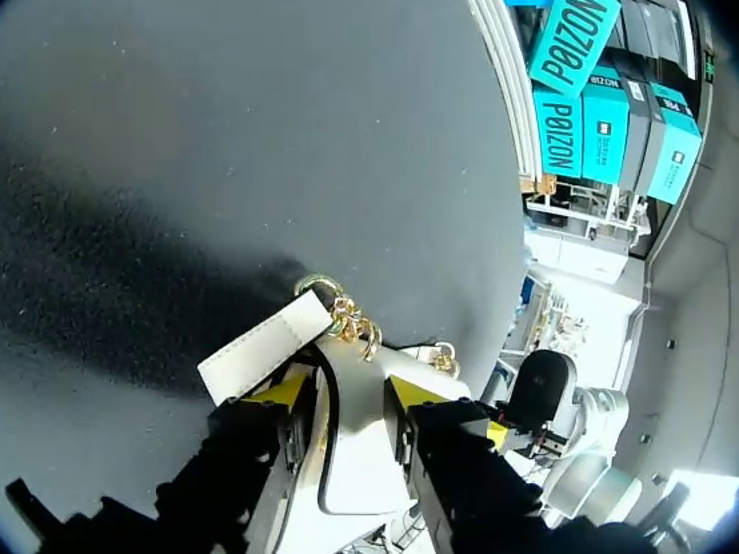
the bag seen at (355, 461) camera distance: 105 mm
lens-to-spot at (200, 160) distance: 76 mm
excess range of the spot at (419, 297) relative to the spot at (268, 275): 105 mm
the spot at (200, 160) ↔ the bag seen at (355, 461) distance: 133 mm
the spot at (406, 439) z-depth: 84 mm
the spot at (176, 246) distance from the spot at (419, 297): 172 mm
